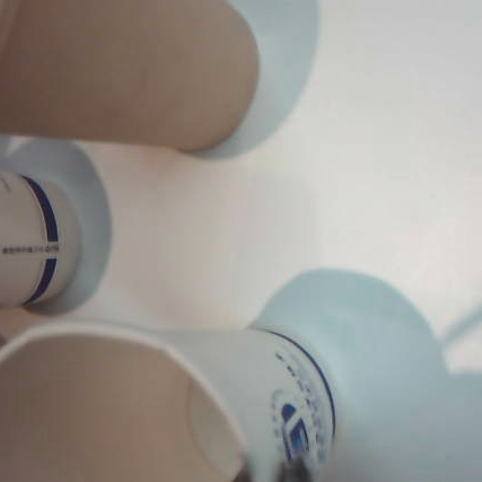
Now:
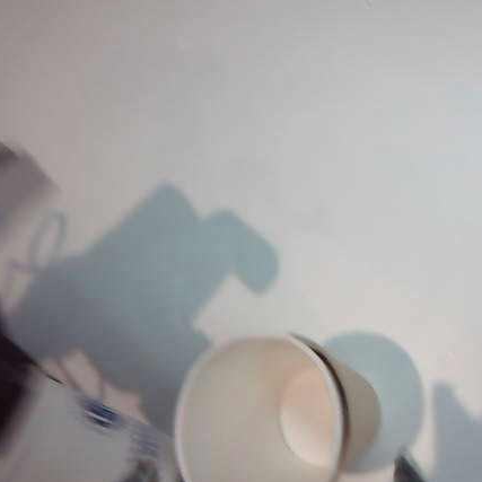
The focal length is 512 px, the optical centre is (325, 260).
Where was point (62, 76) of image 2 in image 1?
out of view
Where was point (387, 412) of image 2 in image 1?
[268, 65]
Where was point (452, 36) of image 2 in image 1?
out of view
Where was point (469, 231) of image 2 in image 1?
out of view
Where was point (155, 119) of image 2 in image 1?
out of view
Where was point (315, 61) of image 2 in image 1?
out of view
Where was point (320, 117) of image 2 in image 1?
out of view
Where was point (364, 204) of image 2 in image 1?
out of view
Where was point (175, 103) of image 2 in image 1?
out of view
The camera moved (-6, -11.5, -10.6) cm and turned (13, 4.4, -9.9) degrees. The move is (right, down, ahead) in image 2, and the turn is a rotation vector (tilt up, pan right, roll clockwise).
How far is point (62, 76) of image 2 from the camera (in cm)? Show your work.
In image 1: out of view, so can't triangulate
Depth ≈ 47.2 cm
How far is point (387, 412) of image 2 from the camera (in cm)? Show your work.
In image 1: (268, 65)
Lens distortion: small
Without the rotation = (268, 65) rotated by (-13, -4.4, 9.9) degrees = (255, 178)
Shift in y = 178 - 412 = -234 px
Pixels from centre = 178 - 260 = -82 px
Depth = (focal length × move down - pixels from centre × move ahead) / shift = (512 × (-11.5) - (-82) × (-10.6)) / (-234) = (-5888 - 869.2) / (-234) = -6757.2 / (-234) = 28.9 cm
